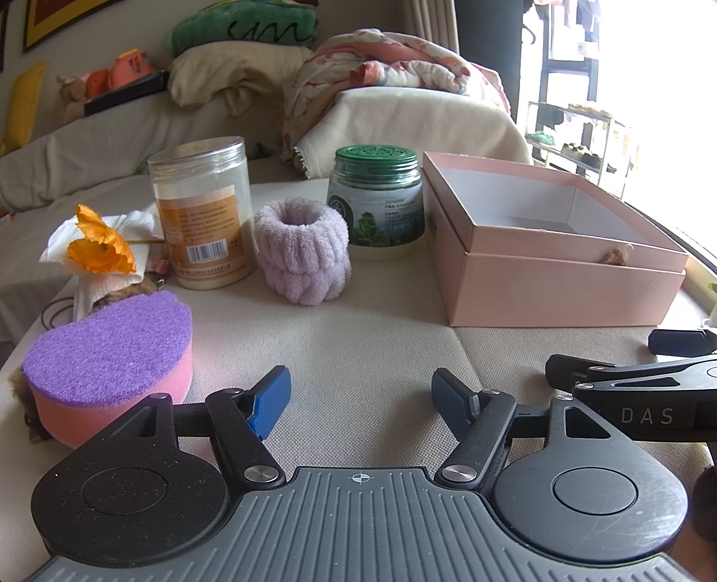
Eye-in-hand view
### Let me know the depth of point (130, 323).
14.0 cm

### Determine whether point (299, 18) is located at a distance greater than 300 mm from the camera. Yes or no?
yes

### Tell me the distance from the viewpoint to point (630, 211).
23.4 cm

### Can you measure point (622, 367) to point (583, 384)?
2.4 cm

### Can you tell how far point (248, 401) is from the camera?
10.2 cm

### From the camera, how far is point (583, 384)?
11.4 cm

